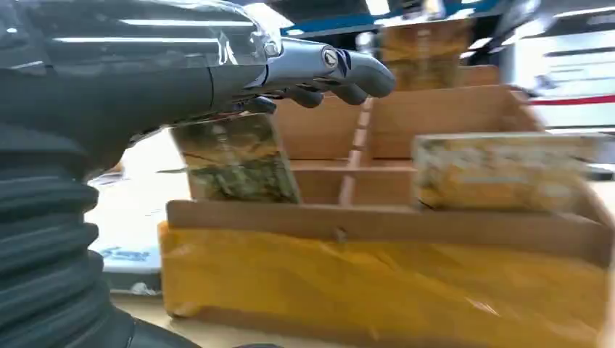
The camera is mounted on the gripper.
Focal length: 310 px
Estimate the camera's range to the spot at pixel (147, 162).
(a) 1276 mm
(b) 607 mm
b
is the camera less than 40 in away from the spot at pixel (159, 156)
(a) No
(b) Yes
b
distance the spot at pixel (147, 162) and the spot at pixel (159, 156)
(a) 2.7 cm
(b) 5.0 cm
a
